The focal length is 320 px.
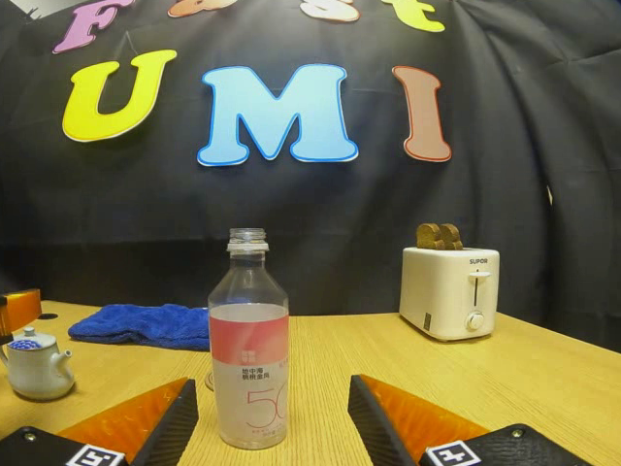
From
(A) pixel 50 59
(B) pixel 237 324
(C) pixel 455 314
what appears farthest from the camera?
(A) pixel 50 59

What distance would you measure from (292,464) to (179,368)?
0.23m

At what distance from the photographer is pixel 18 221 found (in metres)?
0.56

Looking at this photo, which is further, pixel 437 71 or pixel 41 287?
pixel 437 71

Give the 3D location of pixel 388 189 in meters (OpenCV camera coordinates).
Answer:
(0.178, -0.111, 0.684)

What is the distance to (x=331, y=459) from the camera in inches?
7.07

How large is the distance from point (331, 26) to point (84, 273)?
3.224ft

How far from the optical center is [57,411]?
18.3 cm

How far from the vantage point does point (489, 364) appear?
338mm

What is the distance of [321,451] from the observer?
19.1 centimetres

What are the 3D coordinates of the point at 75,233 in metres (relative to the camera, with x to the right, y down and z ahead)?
(-0.565, -0.008, 0.599)

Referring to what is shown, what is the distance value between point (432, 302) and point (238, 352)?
38.1 centimetres

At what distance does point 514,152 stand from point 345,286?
654mm

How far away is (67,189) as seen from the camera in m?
0.59

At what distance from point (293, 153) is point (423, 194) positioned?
0.32 metres

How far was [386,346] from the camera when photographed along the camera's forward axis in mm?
453

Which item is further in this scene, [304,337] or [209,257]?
[209,257]

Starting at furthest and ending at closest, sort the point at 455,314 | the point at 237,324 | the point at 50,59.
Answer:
the point at 50,59, the point at 455,314, the point at 237,324

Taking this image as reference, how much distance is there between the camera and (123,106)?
62.3 centimetres

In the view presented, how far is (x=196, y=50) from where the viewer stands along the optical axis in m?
0.65

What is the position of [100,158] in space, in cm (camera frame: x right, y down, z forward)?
(-49.7, -21.4, 60.8)

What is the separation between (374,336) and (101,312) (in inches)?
19.55

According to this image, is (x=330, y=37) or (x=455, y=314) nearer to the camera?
(x=455, y=314)
